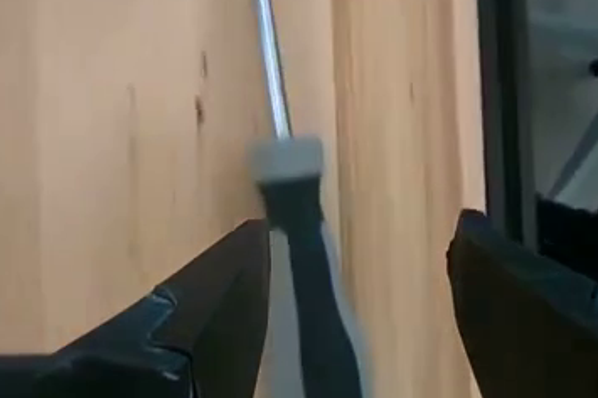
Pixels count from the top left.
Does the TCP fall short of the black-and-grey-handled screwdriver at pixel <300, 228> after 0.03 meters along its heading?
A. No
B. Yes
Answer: B
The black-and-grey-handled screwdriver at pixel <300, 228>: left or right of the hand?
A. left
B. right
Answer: A
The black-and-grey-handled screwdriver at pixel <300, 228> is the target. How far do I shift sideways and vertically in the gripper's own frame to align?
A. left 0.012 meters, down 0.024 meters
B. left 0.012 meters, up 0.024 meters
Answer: A
